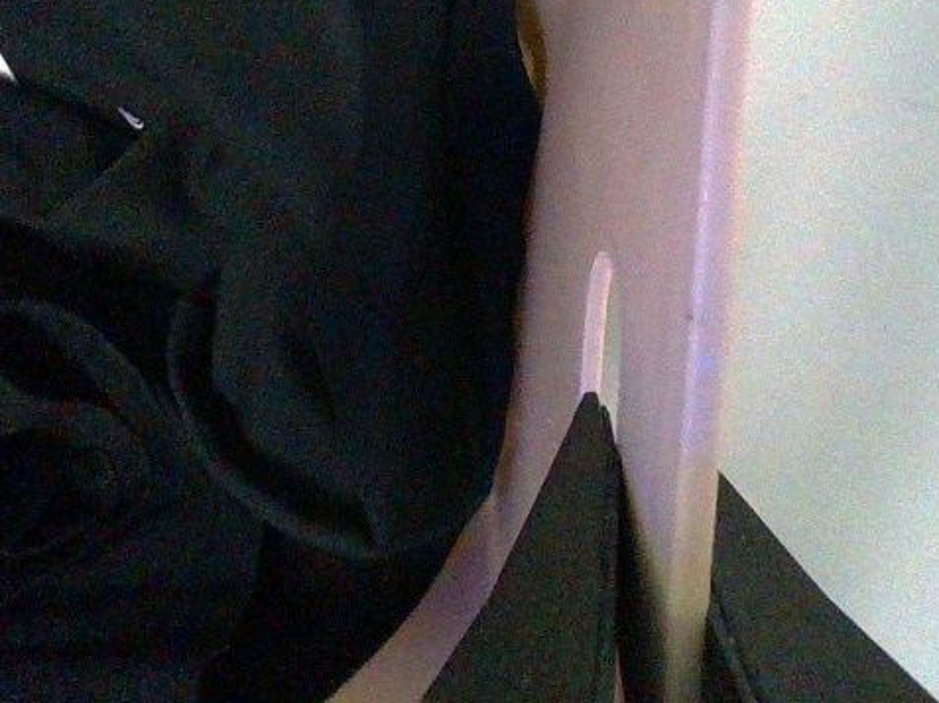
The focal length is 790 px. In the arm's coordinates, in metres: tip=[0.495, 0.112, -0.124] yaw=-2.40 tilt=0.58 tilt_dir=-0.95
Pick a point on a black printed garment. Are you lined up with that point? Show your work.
Black printed garment: pixel (223, 127)
Spot straight below the gripper: (530, 341)
Offset right in the image ≈ -0.085 m
Offset up in the image ≈ 0.058 m
Image right, in the arm's axes = (cos(yaw), sin(yaw)) = (cos(-2.40), sin(-2.40)) = (-0.737, -0.675)
Image up, in the arm's axes = (-sin(yaw), cos(yaw)) = (0.675, -0.737)
Move = offset right × image right + offset up × image up = -0.085 × (-0.737, -0.675) + 0.058 × (0.675, -0.737) = (0.102, 0.015) m
New position = tip + move = (0.495, 0.112) + (0.102, 0.015) = (0.597, 0.127) m
Length of the move = √(0.102² + 0.015²) = 0.103 m
Lined up (within 0.02 m)? 0.103 ≥ 0.02, so no
